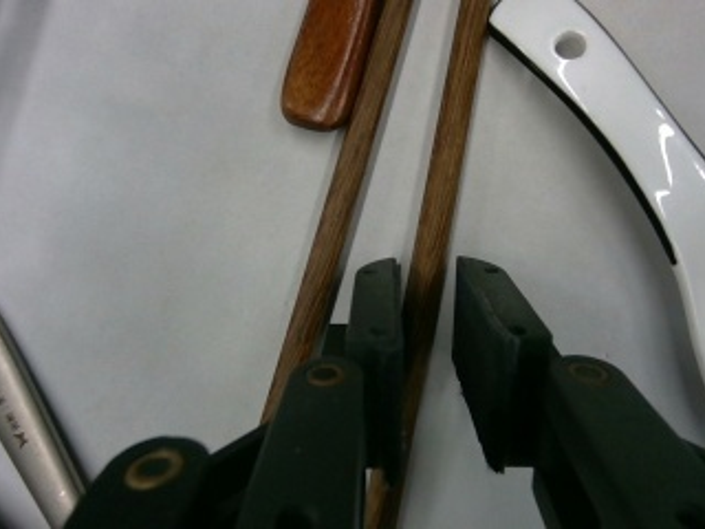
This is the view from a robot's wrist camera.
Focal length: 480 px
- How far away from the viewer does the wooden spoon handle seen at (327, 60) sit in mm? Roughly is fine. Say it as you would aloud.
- One hundred six millimetres.
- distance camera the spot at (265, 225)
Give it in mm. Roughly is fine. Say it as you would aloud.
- One hundred thirteen millimetres.
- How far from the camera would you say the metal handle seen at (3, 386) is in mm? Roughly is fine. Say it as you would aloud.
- One hundred eighteen millimetres.
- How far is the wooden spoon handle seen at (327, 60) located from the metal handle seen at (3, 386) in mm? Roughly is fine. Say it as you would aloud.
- One hundred seven millimetres.
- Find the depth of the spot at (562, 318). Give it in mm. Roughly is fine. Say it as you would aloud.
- One hundred five millimetres.
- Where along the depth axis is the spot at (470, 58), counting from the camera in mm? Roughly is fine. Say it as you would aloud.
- One hundred six millimetres.
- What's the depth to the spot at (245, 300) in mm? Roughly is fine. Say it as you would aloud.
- One hundred fourteen millimetres.
